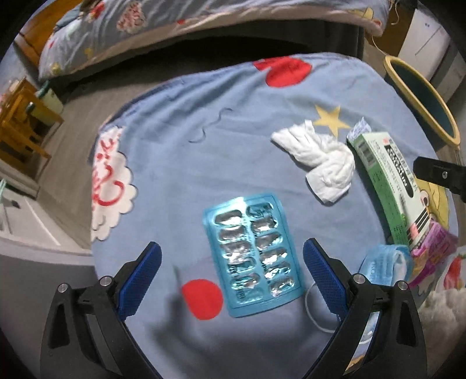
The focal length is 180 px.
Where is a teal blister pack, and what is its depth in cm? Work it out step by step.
Pixel: (252, 256)
Opposite edges: (214, 264), (293, 243)
Size in the image = √((293 - 214)² + (264 - 243)²) = 82 px
Physical size ≈ 6.9 cm
Depth = focal length · physical size / size in the image = 180 · 6.9 / 82 = 15.1 cm
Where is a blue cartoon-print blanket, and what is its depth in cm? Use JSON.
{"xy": [181, 163], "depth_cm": 17.8}
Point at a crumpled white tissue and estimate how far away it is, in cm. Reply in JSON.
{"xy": [317, 157], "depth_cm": 15.6}
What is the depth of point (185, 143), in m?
0.185
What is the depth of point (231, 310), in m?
0.127
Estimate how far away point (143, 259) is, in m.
0.084
